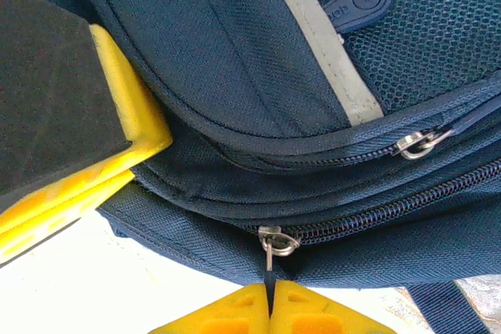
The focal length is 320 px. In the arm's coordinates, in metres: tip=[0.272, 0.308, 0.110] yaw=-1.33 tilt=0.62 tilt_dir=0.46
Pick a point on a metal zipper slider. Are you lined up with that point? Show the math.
Metal zipper slider: at (276, 242)
Where the gripper would land if lowered straight down: (282, 281)
Offset right in the image ≈ 0.000 m
Offset up in the image ≈ 0.016 m
Image right, in the arm's axes = (cos(yaw), sin(yaw)) = (cos(-1.33), sin(-1.33)) = (0.238, -0.971)
Image up, in the arm's axes = (-sin(yaw), cos(yaw)) = (0.971, 0.238)
Move = offset right · image right + offset up · image up = 0.000 · (0.238, -0.971) + 0.016 · (0.971, 0.238) = (0.016, 0.004) m
Target = tip + move = (0.272, 0.308) + (0.016, 0.004) = (0.288, 0.312) m
Length of the move = √(0.016² + 0.004²) = 0.016 m
Lined up (within 0.02 m)? 0.016 < 0.02, so yes
